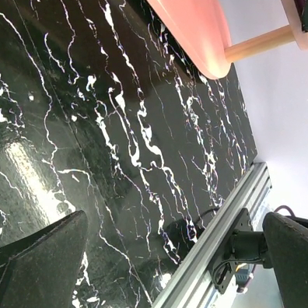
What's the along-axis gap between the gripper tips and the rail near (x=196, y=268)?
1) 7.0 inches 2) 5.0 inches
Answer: 2
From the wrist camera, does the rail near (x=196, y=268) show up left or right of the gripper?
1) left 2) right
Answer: 2
